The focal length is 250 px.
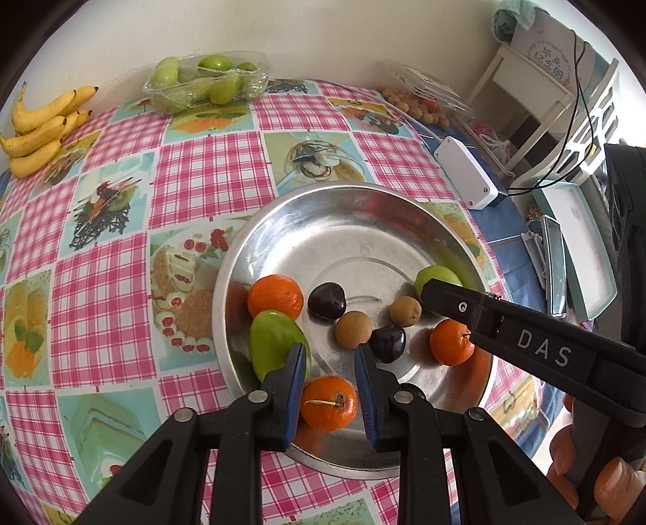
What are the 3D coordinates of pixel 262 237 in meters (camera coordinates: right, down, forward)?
(-0.048, -0.035, 0.176)

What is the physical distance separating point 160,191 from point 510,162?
65.5cm

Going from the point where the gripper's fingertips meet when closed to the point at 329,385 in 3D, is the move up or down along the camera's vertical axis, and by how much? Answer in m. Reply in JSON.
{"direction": "down", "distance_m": 0.028}

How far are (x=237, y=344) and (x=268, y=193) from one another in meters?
0.15

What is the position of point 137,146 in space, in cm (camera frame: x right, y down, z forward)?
(-23.8, -17.3, 20.6)

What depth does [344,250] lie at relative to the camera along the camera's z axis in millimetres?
219

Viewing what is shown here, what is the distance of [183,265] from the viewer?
0.18m

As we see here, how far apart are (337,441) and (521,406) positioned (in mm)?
237

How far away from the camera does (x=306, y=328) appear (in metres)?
0.18

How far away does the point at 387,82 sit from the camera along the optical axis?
1.279ft

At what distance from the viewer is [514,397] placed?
20.5cm

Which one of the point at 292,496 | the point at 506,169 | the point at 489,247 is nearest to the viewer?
the point at 292,496

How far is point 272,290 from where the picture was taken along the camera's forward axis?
154 millimetres

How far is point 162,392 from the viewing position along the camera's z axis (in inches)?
5.41

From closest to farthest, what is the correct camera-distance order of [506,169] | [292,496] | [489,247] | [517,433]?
1. [292,496]
2. [517,433]
3. [489,247]
4. [506,169]

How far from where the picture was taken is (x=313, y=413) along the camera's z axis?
13.6 cm

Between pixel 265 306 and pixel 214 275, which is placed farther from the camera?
pixel 214 275

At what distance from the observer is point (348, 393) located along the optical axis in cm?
14.7

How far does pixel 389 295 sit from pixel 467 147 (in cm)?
43.7

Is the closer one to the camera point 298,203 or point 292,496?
point 292,496

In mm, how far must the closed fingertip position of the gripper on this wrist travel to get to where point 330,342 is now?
56

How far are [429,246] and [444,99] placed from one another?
0.33 metres

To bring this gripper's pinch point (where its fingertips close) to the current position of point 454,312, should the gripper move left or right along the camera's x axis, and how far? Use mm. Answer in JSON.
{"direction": "right", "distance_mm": 69}

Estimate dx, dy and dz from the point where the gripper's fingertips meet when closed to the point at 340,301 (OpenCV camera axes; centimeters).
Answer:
(1.0, -2.2, 5.0)

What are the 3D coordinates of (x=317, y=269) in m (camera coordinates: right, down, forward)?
(-0.008, -0.012, 0.206)

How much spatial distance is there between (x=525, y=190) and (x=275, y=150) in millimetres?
424
